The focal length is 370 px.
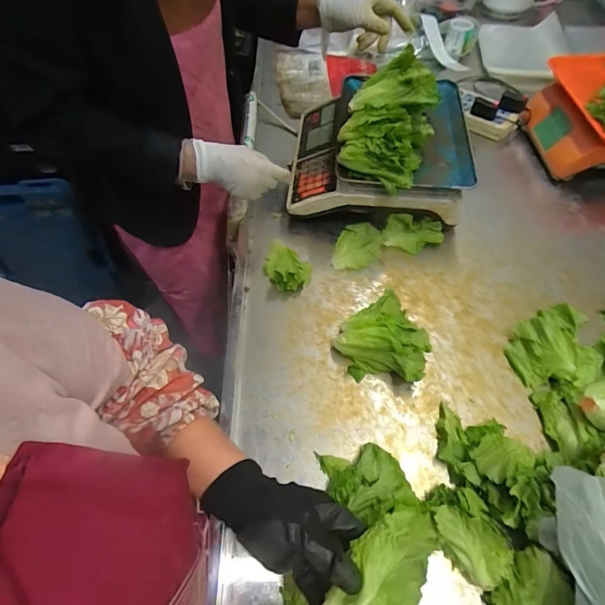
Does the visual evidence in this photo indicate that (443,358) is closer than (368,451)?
No

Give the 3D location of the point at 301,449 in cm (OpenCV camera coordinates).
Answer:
(-0.1, 19.9, 49.6)

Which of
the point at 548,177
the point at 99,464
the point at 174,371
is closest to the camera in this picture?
the point at 99,464

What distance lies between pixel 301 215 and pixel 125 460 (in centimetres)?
53.3

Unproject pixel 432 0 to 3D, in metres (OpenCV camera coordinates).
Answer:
(0.377, -0.878, 1.063)

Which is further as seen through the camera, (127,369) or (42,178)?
(42,178)

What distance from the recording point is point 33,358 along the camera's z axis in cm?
21.7

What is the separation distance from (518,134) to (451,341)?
56.2cm

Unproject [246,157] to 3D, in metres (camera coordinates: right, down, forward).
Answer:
(-0.084, -0.216, 0.546)

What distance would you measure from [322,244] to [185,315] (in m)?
0.43

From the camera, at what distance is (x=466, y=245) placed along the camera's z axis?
0.67 meters

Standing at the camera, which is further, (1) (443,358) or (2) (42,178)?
(2) (42,178)

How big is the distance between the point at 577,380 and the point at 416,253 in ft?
1.00

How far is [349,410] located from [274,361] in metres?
0.13

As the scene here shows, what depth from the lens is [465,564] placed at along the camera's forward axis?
0.40 meters

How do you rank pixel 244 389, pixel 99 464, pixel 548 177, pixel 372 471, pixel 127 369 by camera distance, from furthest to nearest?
pixel 548 177 → pixel 244 389 → pixel 372 471 → pixel 127 369 → pixel 99 464

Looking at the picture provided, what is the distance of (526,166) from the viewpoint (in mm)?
769

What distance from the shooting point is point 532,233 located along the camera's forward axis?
678mm

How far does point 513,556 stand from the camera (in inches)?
15.61

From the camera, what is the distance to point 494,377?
21.26 inches

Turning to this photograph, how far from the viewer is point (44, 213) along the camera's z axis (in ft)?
3.69

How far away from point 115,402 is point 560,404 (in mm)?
550

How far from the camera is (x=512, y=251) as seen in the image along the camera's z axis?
65.5 centimetres
